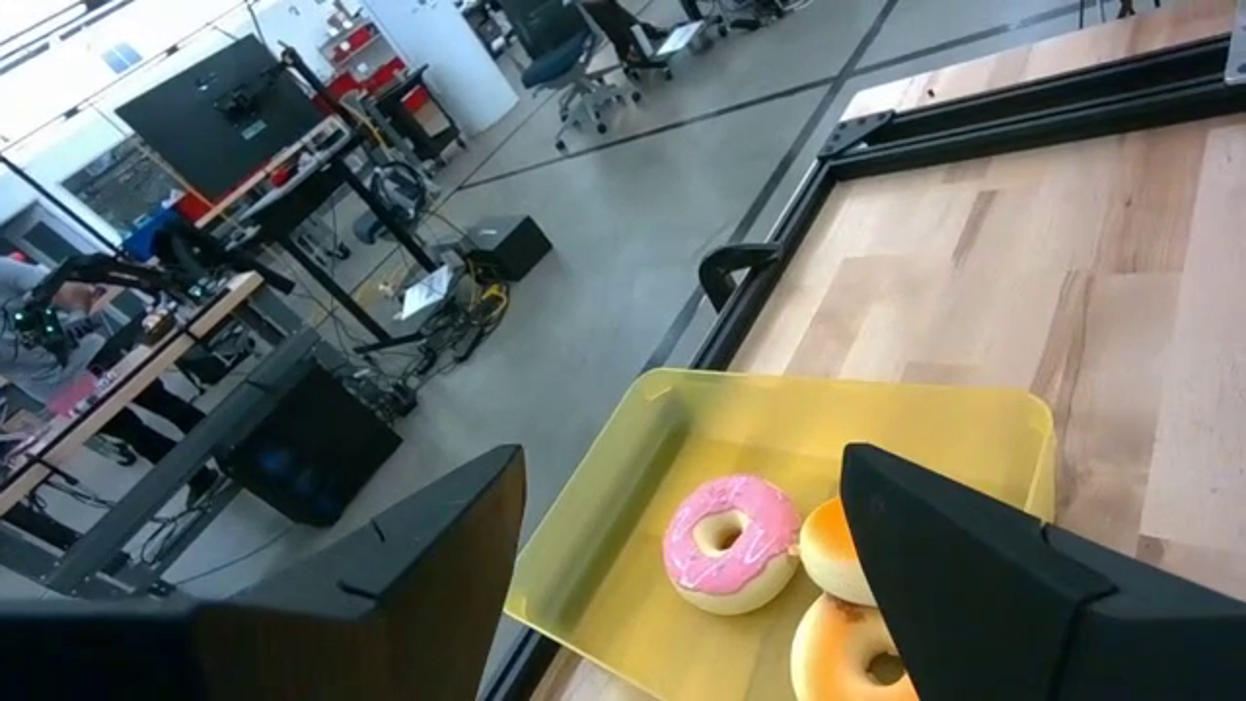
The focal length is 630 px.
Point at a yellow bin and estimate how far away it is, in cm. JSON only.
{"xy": [703, 427], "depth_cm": 45.4}
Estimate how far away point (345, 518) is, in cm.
257.6
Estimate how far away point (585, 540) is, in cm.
40.9
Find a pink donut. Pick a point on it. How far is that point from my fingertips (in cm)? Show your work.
Where the fingertips would meet: pixel (687, 466), depth ≈ 11.0 cm
Pink donut: pixel (732, 532), depth ≈ 37.1 cm
Forward = object depth - fingertip depth = 37.1 - 11.0 = 26.1 cm
Right of the fingertips ≈ 5.1 cm
Down from the fingertips ≈ 8.5 cm
Distance = √(forward² + right² + down²) = √(26.1² + 5.1² + 8.5²) = 27.9 cm
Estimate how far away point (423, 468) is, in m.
2.550
